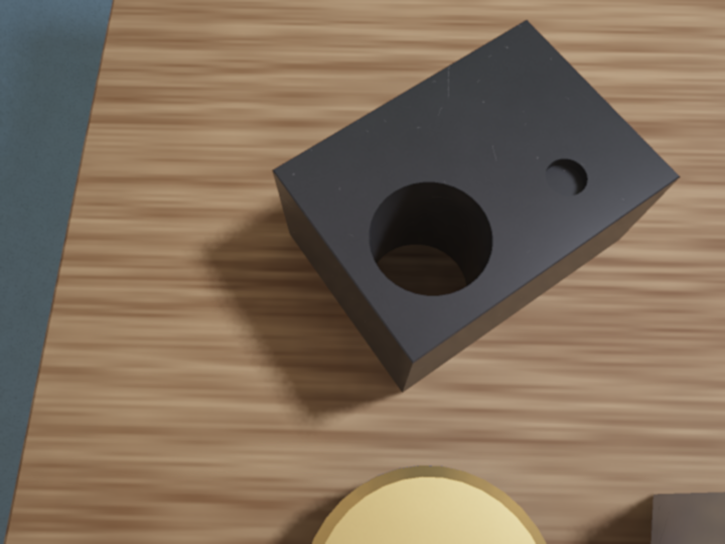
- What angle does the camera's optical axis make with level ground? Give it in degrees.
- 70 degrees
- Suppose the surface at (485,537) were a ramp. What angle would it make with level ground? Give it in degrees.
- 0 degrees
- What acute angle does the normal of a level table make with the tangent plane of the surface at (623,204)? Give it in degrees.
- 90 degrees
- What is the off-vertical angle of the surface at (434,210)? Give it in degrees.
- 0 degrees
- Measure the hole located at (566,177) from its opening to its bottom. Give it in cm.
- 0.5 cm
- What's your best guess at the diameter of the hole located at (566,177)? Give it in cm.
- 1.5 cm
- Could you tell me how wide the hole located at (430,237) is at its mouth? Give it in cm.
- 4.2 cm
